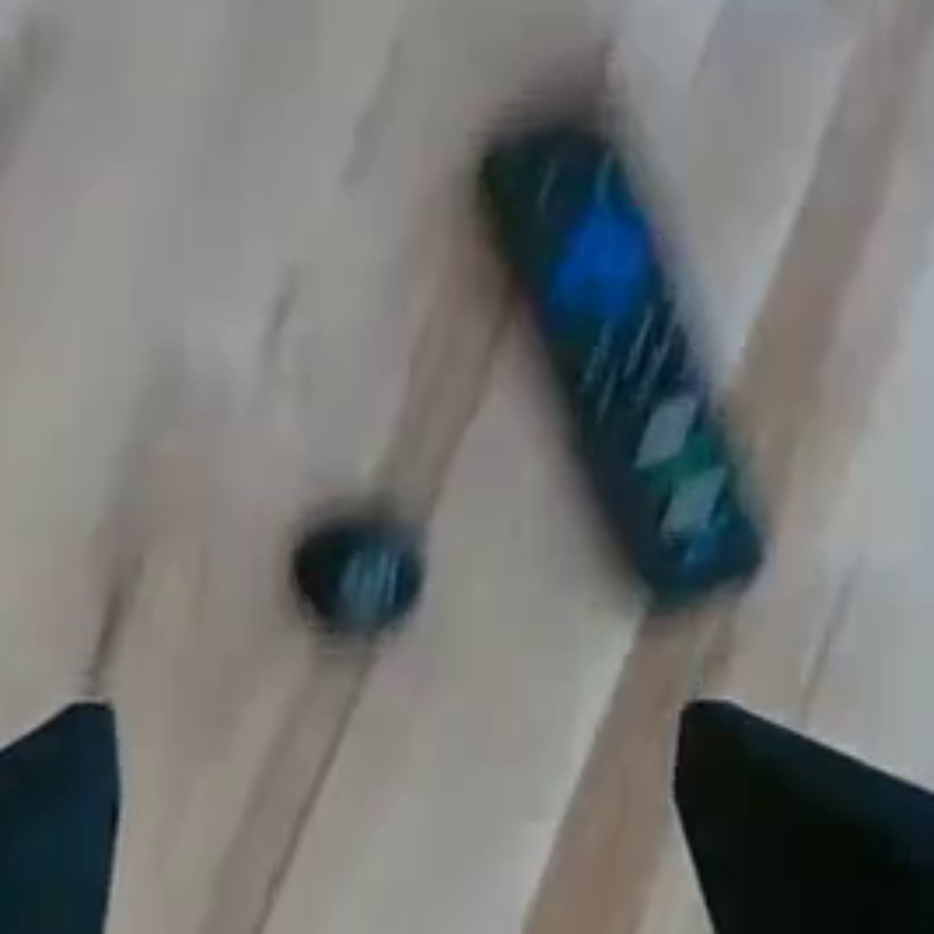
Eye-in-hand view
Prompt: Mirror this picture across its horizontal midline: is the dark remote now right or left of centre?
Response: right

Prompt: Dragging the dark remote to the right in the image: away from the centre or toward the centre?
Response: away from the centre

